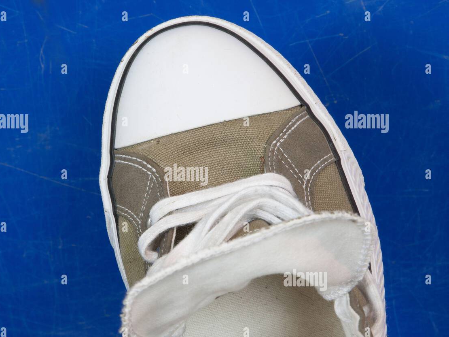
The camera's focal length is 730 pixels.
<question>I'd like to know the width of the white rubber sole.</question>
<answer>12 cm</answer>
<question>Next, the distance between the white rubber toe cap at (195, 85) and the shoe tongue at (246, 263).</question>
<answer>10 cm</answer>
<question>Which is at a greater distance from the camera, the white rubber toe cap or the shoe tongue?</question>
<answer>the white rubber toe cap</answer>
